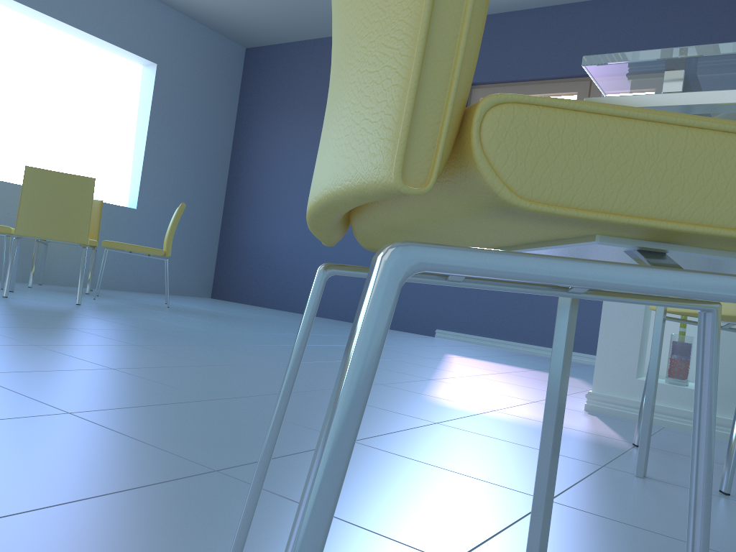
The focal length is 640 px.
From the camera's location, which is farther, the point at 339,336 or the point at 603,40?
the point at 603,40

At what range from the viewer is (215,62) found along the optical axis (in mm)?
6031

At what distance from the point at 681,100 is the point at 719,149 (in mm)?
536

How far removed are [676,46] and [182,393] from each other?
3980 millimetres

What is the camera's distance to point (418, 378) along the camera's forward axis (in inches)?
91.1

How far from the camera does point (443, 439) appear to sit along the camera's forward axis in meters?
1.36

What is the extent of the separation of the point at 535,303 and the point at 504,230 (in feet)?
14.2

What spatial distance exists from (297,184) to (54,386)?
4.54 metres

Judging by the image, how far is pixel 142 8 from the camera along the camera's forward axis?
533cm

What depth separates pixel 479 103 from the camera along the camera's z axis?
216 millimetres

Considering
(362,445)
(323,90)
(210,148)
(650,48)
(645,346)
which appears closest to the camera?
(362,445)

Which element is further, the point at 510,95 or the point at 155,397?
the point at 155,397

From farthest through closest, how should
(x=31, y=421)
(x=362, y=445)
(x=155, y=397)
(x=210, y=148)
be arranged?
1. (x=210, y=148)
2. (x=155, y=397)
3. (x=362, y=445)
4. (x=31, y=421)

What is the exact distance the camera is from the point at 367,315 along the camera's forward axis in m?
0.21

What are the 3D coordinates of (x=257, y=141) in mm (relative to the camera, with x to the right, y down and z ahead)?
(-1057, -1285, 6109)

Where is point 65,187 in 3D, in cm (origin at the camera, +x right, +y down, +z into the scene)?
(-162, -48, 341)

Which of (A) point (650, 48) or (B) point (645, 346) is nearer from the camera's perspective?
(B) point (645, 346)

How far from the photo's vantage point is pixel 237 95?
6.29m

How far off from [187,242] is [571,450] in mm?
5071

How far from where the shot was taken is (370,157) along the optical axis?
234 millimetres

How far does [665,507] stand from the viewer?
1.07 m

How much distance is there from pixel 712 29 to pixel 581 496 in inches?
155

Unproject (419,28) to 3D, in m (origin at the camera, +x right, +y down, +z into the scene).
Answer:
(0.02, -0.08, 0.22)
